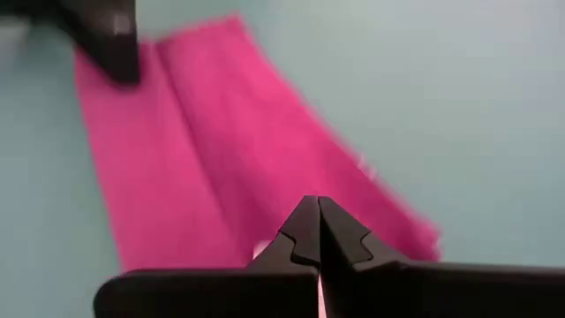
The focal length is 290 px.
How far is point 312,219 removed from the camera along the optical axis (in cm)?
8.2

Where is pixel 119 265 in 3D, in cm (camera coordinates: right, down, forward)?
(-8.9, 5.7, 15.4)

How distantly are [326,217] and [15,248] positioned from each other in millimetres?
174

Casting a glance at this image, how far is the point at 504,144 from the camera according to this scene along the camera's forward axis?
22.9cm

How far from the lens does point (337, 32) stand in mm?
289

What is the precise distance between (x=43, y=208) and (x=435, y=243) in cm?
23.8

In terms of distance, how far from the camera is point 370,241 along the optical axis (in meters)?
0.068

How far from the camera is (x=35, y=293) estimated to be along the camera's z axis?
14.1cm

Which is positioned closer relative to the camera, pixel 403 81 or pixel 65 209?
pixel 65 209

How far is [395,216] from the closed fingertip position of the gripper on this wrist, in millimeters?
105

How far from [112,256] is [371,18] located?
1.053 feet

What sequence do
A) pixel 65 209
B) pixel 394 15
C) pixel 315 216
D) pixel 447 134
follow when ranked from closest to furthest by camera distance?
pixel 315 216
pixel 65 209
pixel 447 134
pixel 394 15

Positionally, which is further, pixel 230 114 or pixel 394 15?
pixel 394 15

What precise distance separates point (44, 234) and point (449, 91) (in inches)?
12.62

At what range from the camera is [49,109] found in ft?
0.675

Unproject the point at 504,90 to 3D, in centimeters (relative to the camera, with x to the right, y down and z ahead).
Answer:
(20.9, -6.6, 26.8)

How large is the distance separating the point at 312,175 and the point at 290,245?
14.1 centimetres

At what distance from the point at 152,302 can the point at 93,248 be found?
15.5 cm

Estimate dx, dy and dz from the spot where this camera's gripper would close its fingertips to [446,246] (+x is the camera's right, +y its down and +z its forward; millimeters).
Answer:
(91, 36, 68)

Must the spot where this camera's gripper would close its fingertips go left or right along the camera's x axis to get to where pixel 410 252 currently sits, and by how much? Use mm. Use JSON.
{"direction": "right", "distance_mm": 68}

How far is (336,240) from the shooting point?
0.229ft

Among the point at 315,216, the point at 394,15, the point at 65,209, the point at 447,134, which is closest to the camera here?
the point at 315,216

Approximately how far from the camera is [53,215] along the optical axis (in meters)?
0.163

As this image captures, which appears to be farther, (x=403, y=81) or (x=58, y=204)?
(x=403, y=81)

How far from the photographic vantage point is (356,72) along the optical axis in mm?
260

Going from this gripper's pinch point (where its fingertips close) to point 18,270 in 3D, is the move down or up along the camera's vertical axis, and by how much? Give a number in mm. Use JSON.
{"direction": "down", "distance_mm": 38}

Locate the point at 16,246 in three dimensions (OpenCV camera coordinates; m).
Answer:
(-0.144, 0.046, 0.152)
